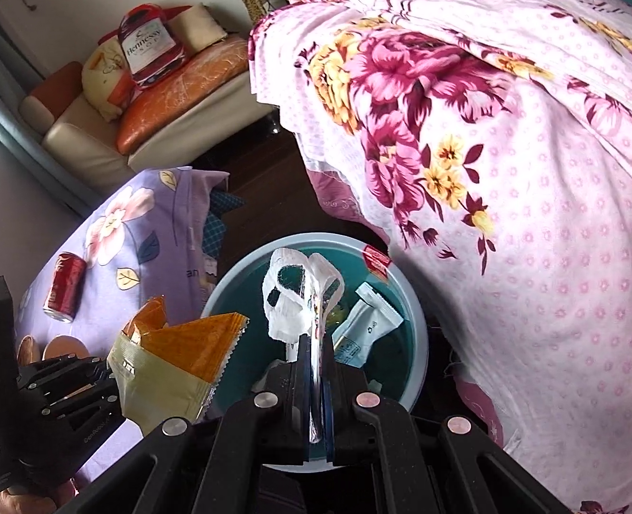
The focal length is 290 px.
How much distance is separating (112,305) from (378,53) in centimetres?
40.0

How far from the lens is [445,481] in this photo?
0.052 m

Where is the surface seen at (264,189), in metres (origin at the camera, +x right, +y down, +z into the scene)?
(-0.194, -0.255, 1.076)

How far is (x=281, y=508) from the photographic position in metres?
0.273

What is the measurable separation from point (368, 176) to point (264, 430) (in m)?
0.280

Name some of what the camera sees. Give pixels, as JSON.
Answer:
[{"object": "face mask", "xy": [294, 292]}]

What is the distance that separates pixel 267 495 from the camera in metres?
0.281

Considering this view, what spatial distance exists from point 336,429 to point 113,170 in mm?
1232

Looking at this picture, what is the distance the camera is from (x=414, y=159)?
0.208 metres

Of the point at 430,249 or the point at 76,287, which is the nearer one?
the point at 430,249

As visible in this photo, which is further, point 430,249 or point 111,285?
point 111,285

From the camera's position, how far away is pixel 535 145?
0.424ft

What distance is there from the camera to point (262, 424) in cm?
6.8

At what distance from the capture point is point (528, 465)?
0.156 metres

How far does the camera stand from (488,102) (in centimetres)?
15.8

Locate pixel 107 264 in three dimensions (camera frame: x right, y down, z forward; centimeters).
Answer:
(-27.9, 0.6, 32.1)

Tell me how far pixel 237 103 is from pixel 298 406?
111.8cm

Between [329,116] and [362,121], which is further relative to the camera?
[329,116]
